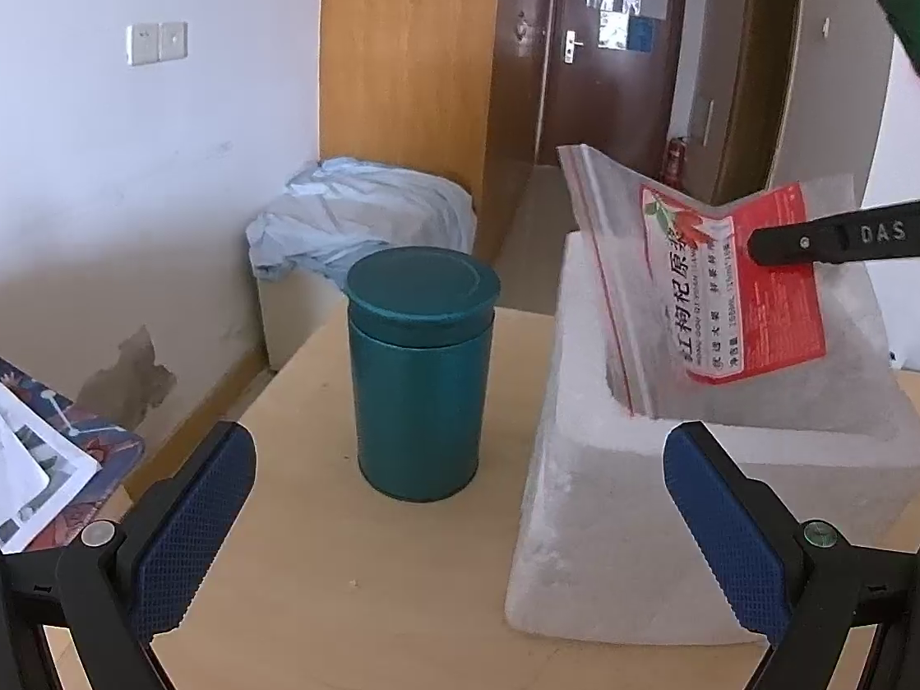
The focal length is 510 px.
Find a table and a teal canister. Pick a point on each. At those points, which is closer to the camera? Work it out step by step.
Table: at (332, 678), depth ≈ 19.2 cm
Teal canister: at (418, 372), depth ≈ 26.0 cm
Comparison: 19.2 < 26.0
Answer: table
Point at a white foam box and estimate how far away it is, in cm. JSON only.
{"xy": [628, 530], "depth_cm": 16.6}
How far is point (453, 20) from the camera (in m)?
1.407
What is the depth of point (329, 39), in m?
1.508
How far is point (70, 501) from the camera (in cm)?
25.0
